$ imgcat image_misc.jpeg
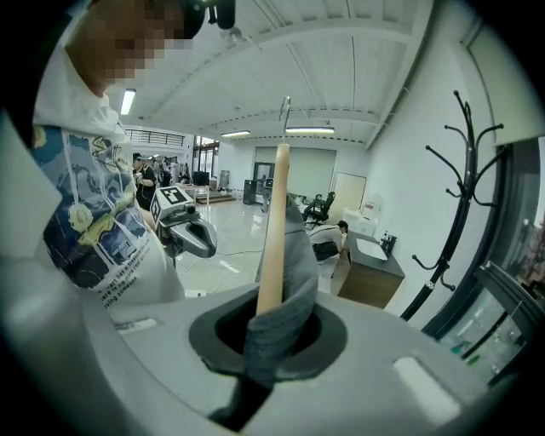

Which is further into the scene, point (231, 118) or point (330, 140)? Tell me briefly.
Point (330, 140), by depth.
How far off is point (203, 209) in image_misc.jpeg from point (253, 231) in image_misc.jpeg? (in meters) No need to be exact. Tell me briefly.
Best guess: 2.1 m.
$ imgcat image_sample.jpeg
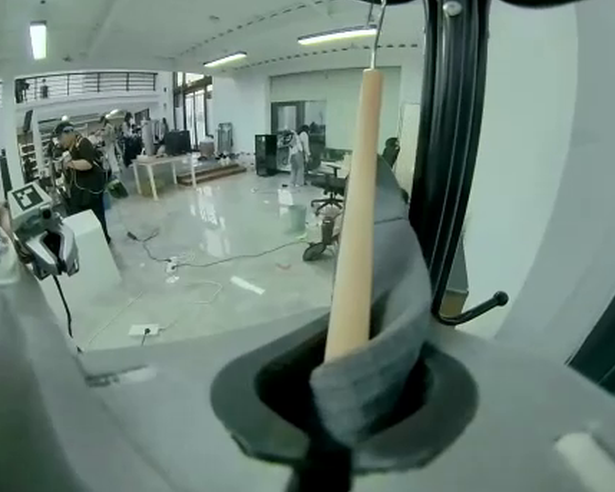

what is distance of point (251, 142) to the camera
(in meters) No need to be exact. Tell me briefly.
5.1 m, roughly.
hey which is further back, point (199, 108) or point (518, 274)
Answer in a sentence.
Point (199, 108) sits farther back.
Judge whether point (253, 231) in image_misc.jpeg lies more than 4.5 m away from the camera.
no
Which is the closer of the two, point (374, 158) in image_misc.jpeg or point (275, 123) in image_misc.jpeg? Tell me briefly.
Point (374, 158) in image_misc.jpeg, by the look of it.
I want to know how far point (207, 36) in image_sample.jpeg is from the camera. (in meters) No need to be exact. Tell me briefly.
Roughly 2.6 m from the viewpoint.
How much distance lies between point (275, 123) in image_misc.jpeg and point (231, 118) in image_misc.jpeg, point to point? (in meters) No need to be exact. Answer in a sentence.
I get 1.3 m.
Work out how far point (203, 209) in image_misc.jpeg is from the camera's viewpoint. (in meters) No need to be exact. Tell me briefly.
Close to 3.8 m.
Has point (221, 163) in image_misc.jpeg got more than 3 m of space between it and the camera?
yes
